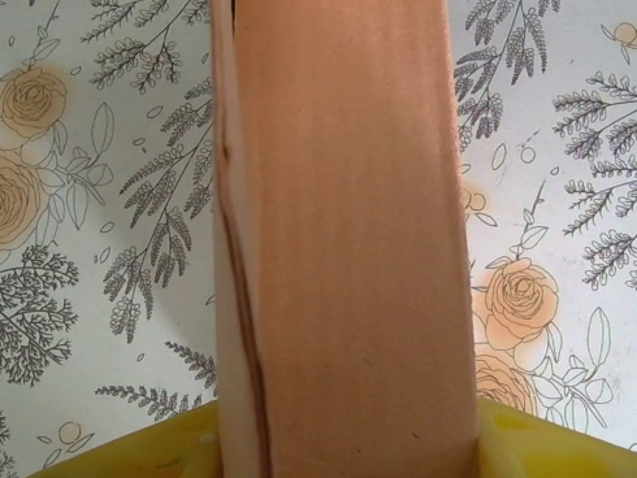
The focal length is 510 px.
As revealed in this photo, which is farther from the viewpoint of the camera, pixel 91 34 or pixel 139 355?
pixel 91 34

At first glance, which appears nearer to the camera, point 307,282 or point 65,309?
point 307,282

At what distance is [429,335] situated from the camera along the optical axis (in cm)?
7.4

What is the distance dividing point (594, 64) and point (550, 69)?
0.061 feet

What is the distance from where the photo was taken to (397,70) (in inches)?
3.25

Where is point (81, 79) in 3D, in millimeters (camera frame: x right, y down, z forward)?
(-93, -63, 203)

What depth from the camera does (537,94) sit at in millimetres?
195

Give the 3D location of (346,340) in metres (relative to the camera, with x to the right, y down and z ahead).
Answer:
(0.004, 0.015, 0.073)

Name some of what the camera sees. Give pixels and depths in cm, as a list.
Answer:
- box [341, 242]: 7.6 cm

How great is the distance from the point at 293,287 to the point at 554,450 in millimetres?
43

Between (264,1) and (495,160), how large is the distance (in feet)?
0.439

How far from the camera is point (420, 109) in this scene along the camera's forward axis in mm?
82

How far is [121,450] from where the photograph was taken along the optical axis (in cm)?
7.4

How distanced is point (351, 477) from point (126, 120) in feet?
0.557

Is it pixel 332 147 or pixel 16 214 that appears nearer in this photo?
pixel 332 147

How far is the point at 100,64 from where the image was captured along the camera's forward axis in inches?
8.03

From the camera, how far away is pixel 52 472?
2.73 inches

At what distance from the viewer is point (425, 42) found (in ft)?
0.279
